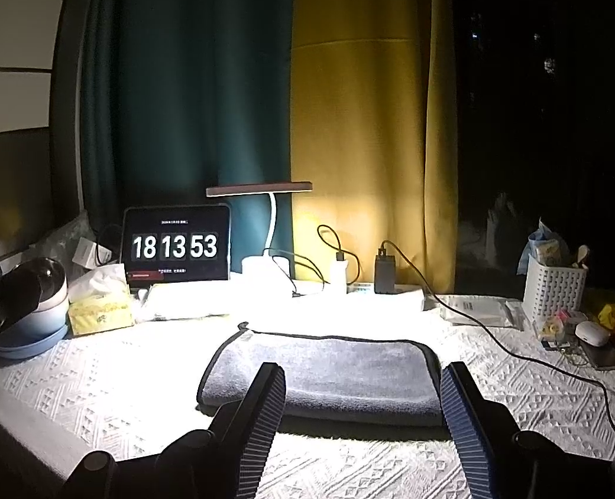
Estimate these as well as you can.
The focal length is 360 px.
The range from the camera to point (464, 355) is 49.9 cm.
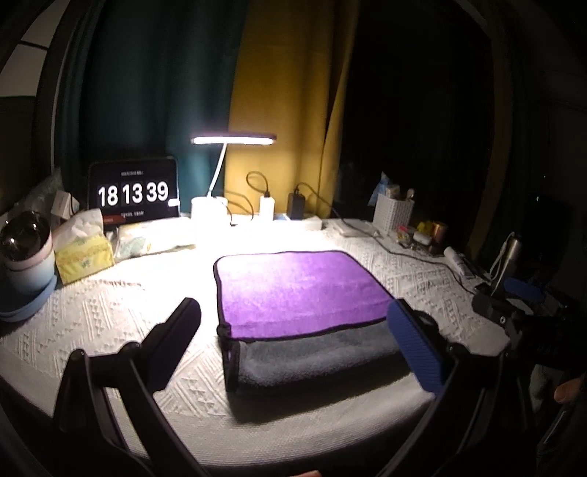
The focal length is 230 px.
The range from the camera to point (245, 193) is 61.3 cm.
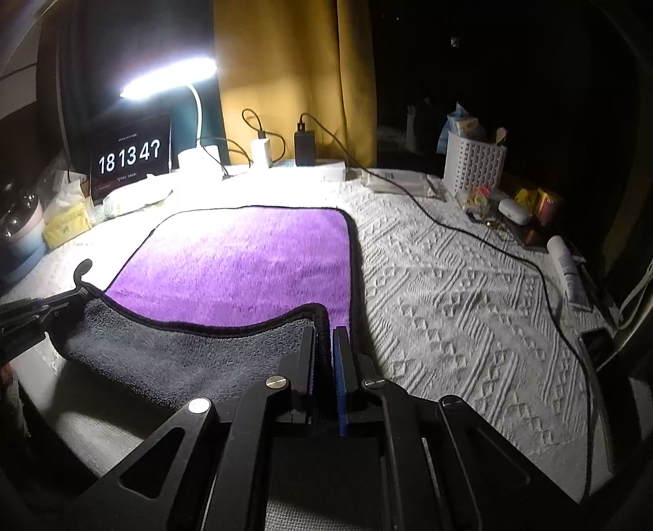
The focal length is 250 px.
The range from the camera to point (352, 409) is 6.8 cm.
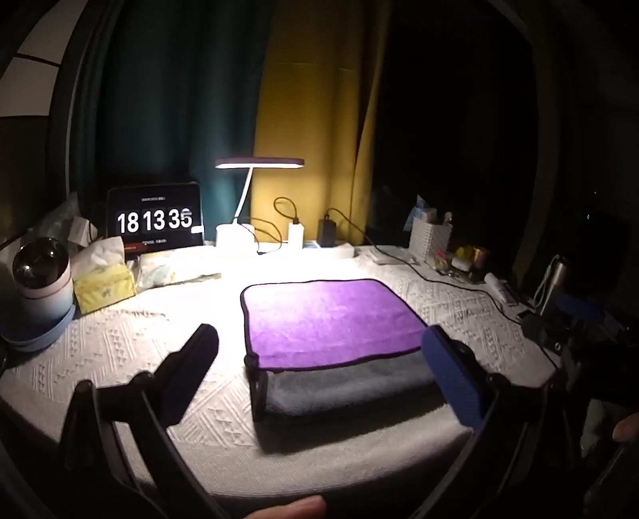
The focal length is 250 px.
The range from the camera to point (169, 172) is 52.2 cm.
